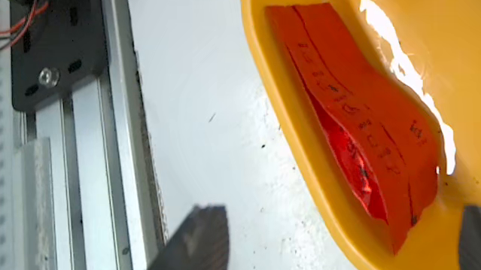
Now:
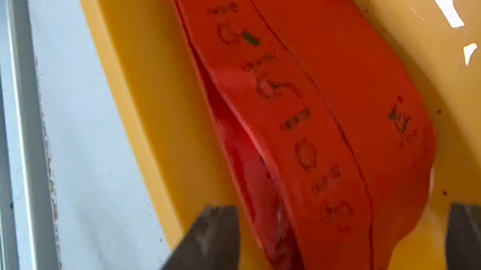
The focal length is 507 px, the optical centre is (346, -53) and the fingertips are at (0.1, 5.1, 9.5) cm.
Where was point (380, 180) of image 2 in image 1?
[411, 160]
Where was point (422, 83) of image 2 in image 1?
[424, 112]
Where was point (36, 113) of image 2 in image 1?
[150, 174]
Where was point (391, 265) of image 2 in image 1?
[421, 218]
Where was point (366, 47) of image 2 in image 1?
[391, 92]
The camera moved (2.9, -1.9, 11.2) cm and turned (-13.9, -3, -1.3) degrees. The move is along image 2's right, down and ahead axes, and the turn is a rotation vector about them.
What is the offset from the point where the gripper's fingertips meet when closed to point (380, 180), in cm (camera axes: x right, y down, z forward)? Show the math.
Same point in image 1: (411, 160)
Lens distortion: small
Without the rotation = (411, 160) rotated by (13.9, 3, 1.3) degrees = (430, 29)
Disparity in y = 29 - 180 = -151 px
Pixels from centre = 29 - (-53) = 82 px
Depth = (focal length · move down - pixels from centre · move ahead) / disparity = (507 · (-1.9) - 82 · 11.2) / (-151) = (-963.3 - 918.4) / (-151) = -1881.7 / (-151) = 12.5 cm
Right of the camera ≈ 0.8 cm
Down from the camera ≈ 5.4 cm
Offset = (right, down, depth) - fingertips = (0.8, 5.4, 12.5) - (0.1, 5.1, 9.5) = (0.7, 0.3, 3.0) cm
Would closing now pinch that exact spot? no
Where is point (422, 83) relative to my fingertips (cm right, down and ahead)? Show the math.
Same point in image 1: (424, 112)
Lens distortion: small, but non-square pixels can throw off triangulation
Estimated depth ≈ 14.6 cm
Right of the camera ≈ 2.2 cm
Down from the camera ≈ 3.7 cm
Offset = (right, down, depth) - fingertips = (2.2, 3.7, 14.6) - (0.1, 5.1, 9.5) = (2.1, -1.4, 5.1) cm
Would closing now pinch that exact spot? no
